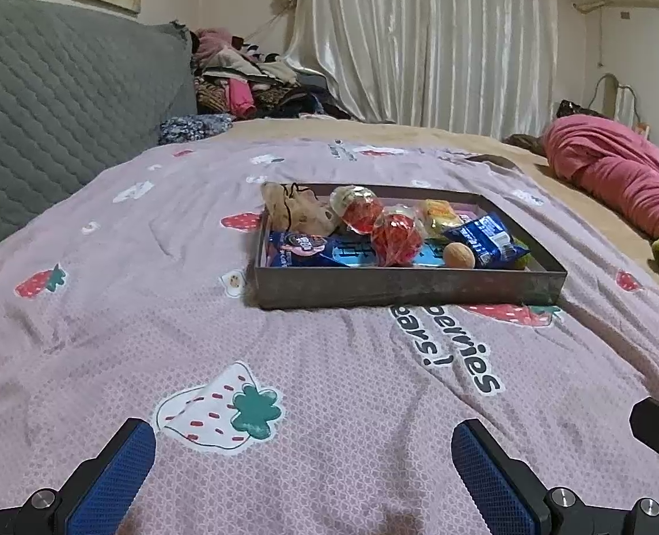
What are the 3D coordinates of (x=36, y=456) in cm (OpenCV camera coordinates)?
(-16.0, 9.7, 12.4)

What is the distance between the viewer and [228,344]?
0.757 feet

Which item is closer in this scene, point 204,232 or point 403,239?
point 403,239

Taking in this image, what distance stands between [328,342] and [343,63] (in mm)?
2622

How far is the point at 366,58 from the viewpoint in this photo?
2.335m

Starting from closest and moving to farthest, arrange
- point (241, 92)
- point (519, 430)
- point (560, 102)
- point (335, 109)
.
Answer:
1. point (519, 430)
2. point (241, 92)
3. point (335, 109)
4. point (560, 102)

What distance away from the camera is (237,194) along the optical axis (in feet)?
1.676

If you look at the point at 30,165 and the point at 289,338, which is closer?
the point at 289,338

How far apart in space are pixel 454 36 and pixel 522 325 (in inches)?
112.72

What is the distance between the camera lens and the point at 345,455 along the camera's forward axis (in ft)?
0.519

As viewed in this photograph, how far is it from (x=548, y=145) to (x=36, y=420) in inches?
50.35

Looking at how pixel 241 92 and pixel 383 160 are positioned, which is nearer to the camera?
pixel 383 160

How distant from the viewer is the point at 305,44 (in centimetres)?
229.0

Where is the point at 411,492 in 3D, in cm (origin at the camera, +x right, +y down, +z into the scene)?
(4.0, 10.2, 13.8)

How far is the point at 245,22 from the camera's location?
2.192 m

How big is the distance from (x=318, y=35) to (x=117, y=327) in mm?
2666

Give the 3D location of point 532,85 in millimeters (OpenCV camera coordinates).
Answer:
(1783, -1664, 2469)

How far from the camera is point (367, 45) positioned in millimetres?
2286

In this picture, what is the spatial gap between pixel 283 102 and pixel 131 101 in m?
1.002

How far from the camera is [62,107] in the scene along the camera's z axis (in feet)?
1.985

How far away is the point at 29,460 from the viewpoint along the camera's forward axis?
120 millimetres

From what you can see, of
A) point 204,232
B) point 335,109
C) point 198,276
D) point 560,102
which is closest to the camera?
point 198,276
